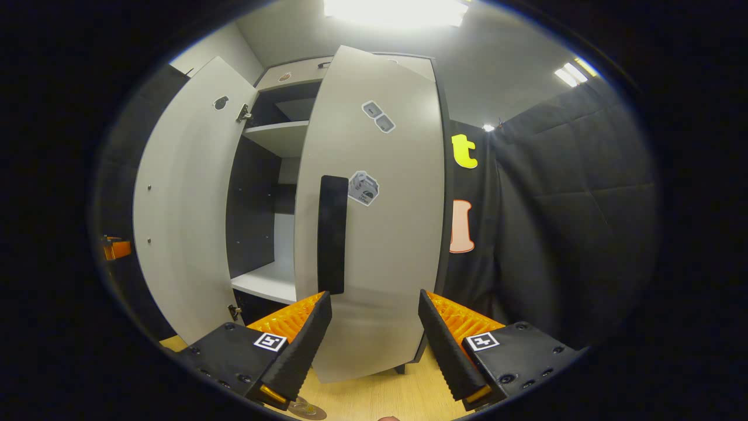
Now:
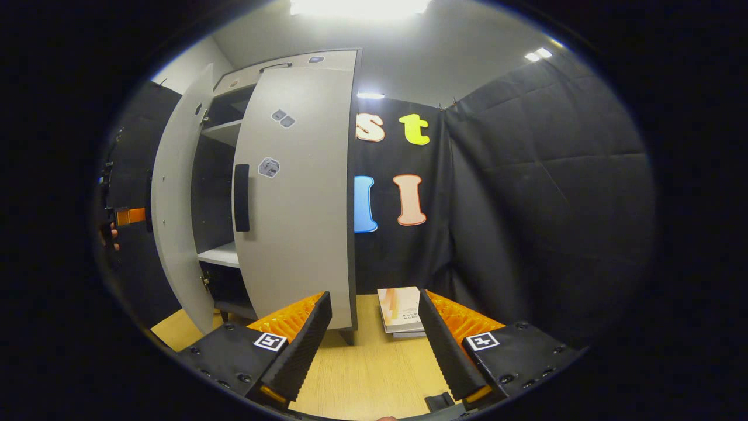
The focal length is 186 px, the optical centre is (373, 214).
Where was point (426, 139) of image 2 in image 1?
[475, 162]
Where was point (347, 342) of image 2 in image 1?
[398, 372]
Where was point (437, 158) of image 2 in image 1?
[484, 183]
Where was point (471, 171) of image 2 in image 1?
[520, 197]
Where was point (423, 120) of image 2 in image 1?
[471, 141]
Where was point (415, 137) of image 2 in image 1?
[464, 159]
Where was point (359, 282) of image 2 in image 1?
hidden
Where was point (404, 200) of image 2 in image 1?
[454, 227]
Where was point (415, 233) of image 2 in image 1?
[459, 260]
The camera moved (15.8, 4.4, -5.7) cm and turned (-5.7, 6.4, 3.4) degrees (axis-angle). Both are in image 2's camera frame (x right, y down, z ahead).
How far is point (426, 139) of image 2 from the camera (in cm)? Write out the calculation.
Same point in image 1: (475, 162)
Lens distortion: too large to triangulate
Estimated depth ≈ 110.9 cm
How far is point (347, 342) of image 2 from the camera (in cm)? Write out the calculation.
Same point in image 1: (398, 372)
Lens distortion: too large to triangulate
Estimated depth ≈ 49.1 cm
